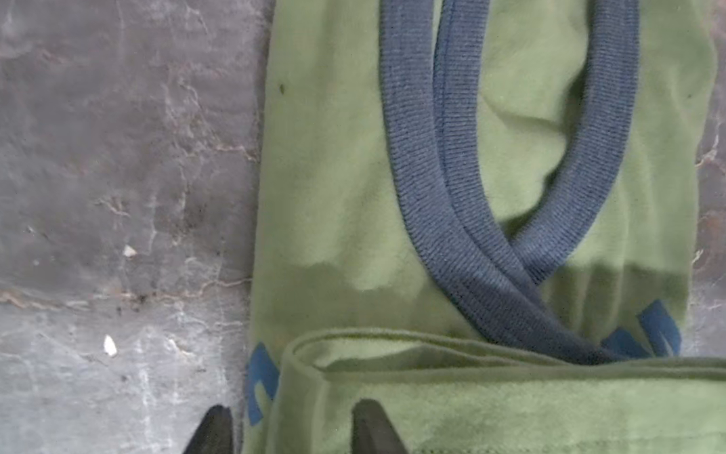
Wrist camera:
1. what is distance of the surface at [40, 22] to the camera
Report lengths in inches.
The surface at [40, 22] sits about 4.0 in away.
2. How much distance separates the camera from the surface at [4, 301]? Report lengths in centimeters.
Around 10.3 cm.
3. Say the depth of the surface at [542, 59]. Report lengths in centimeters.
I'd say 15.6 cm.
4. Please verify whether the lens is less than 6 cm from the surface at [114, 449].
no
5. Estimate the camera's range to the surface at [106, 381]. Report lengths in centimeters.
Estimated at 11.5 cm.
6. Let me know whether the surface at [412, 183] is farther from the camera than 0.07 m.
yes
